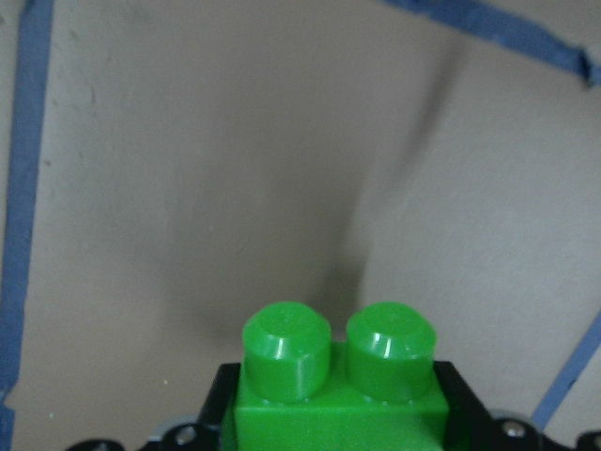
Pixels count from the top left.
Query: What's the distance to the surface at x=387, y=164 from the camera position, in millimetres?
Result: The depth is 159 mm.
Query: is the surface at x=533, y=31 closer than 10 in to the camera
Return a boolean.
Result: true
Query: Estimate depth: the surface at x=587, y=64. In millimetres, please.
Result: 147 mm.
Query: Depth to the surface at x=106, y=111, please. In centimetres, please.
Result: 15.0 cm from the camera.
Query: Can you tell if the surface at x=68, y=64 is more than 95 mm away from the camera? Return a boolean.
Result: true
